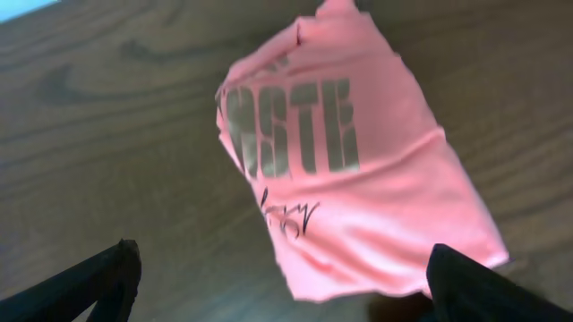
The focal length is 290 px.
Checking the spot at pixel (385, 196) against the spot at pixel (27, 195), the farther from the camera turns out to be the spot at pixel (27, 195).
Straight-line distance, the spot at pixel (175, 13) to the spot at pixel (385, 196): 23.0 cm.
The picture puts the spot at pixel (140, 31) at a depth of 25.2 cm.
